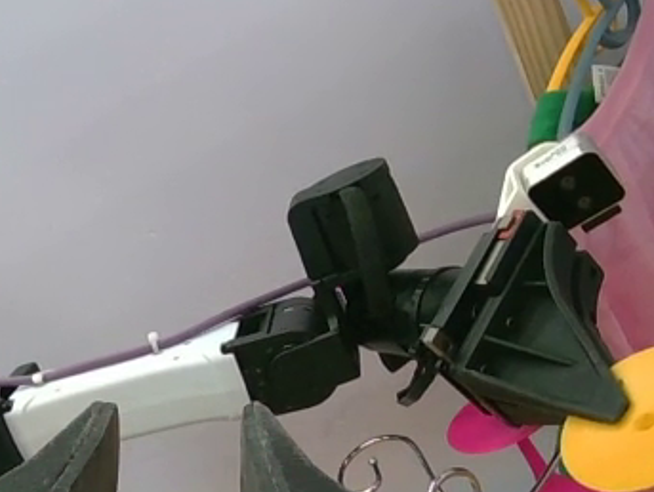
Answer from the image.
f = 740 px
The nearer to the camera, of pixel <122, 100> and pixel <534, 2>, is pixel <534, 2>.
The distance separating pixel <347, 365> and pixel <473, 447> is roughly 0.09 m.
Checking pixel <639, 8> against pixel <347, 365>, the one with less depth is pixel <347, 365>.
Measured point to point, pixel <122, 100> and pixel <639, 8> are 0.48 m apart.
